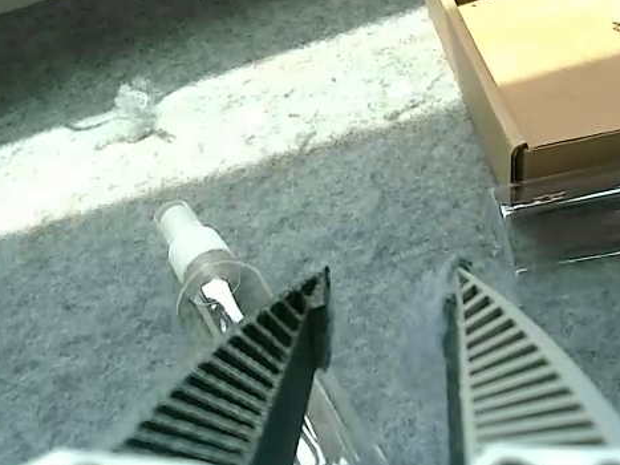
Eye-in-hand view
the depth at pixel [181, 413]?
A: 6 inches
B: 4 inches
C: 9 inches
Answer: B
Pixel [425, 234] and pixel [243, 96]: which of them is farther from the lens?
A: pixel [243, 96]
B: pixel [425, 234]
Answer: A
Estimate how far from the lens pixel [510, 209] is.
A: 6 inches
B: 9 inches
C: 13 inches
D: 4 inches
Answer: B
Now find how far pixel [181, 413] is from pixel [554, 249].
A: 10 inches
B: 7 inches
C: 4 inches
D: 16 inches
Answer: B
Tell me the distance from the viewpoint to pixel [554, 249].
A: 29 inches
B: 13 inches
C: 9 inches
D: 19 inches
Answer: C
